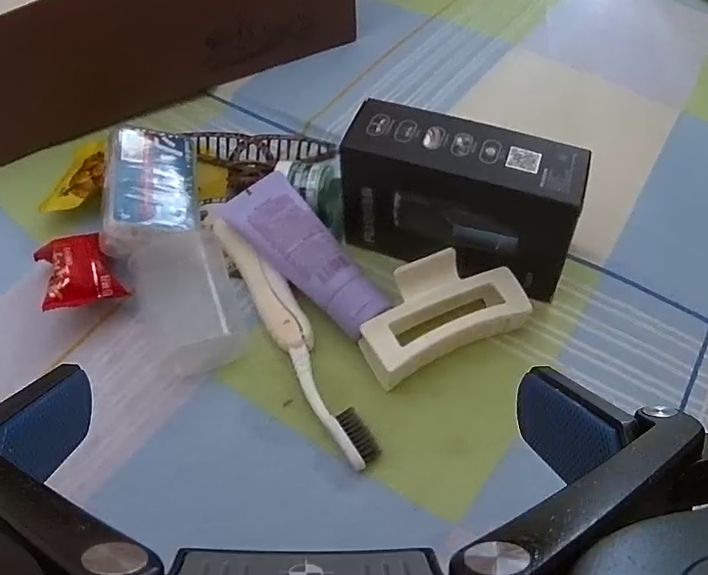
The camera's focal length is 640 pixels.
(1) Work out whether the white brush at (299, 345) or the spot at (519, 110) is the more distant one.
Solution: the spot at (519, 110)
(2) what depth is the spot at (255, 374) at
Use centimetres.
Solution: approx. 33.7 cm
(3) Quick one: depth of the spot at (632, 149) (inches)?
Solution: approx. 16.5 in
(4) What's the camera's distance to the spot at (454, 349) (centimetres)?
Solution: approx. 33.6 cm
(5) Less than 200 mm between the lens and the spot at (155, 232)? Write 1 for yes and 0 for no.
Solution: 0
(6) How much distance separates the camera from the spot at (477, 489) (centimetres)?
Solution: approx. 29.9 cm
